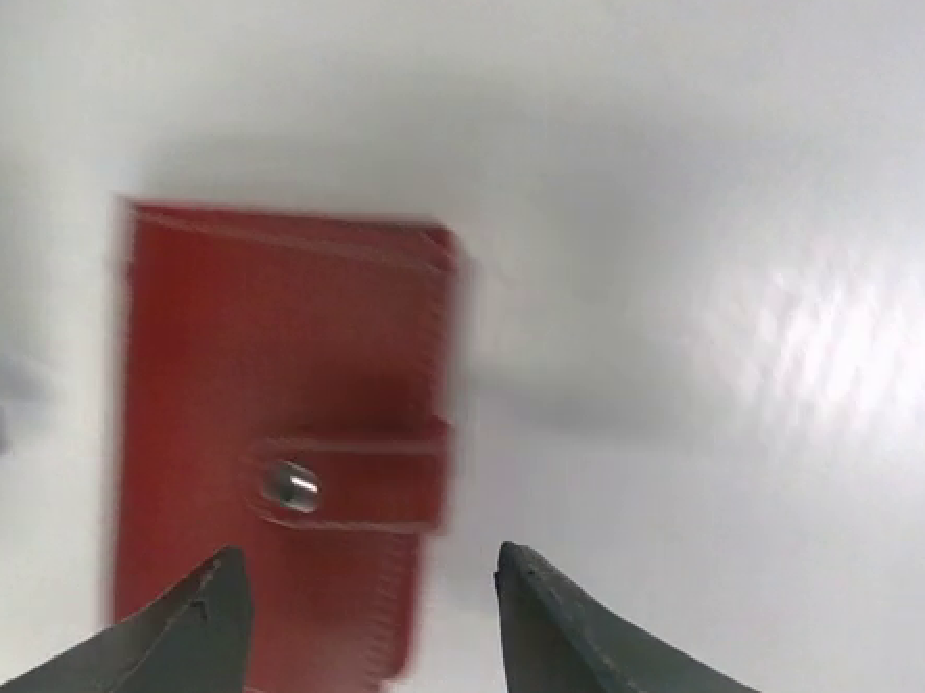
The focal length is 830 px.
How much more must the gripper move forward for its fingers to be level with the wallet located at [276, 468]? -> 3.0 centimetres
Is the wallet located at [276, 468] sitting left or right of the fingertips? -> left
